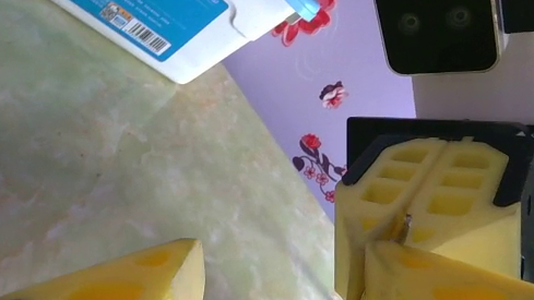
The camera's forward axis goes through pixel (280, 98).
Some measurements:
**Question:** The barcode's position minus the fingertip position, in camera axes x right, y down, z forward, units of inches: what is it?
**Answer:** (-5.4, -3.6, 13.4)

